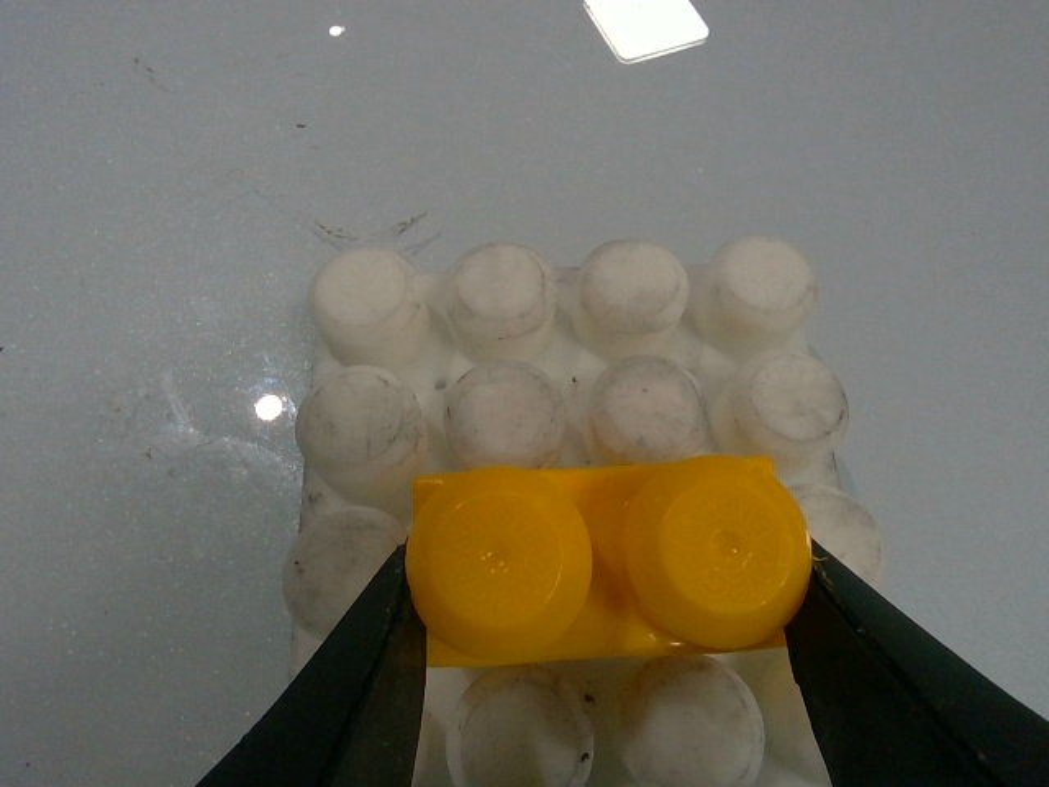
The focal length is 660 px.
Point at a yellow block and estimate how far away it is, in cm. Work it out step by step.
Location: (682, 556)
Edges: (409, 571), (808, 547)
Size in pixels = √((808 - 409)² + (571 - 547)²) = 400 px
Physical size ≈ 5.2 cm
Distance from the camera = focal length × physical size / size in pixels = 660 × 5.2 / 400 = 8.6 cm
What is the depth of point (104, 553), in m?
0.155
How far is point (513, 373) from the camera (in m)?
0.136
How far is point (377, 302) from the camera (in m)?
0.146
